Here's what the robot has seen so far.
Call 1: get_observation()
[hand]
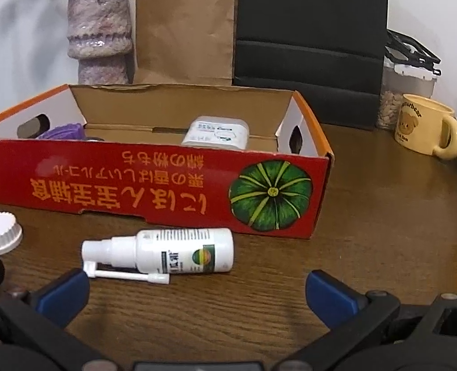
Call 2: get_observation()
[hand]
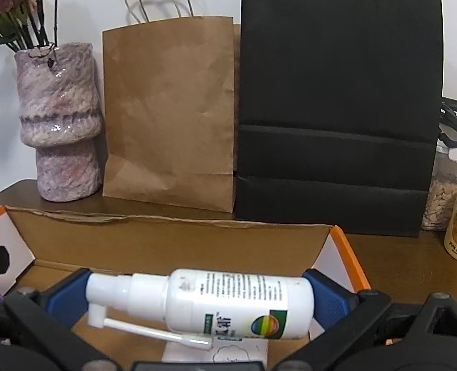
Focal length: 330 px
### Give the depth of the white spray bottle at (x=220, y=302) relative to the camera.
around 119 millimeters

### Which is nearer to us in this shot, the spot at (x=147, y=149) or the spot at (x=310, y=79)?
the spot at (x=310, y=79)

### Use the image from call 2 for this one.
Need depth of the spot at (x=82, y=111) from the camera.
around 449 millimeters

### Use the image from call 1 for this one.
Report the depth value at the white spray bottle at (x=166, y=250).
around 203 millimeters

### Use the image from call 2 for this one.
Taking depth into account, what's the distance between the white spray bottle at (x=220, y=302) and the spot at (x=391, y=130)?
around 344 millimeters

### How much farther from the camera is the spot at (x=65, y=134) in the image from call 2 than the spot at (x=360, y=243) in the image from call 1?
176 millimeters

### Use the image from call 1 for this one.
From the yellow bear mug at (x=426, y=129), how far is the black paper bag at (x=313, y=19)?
around 257 millimeters

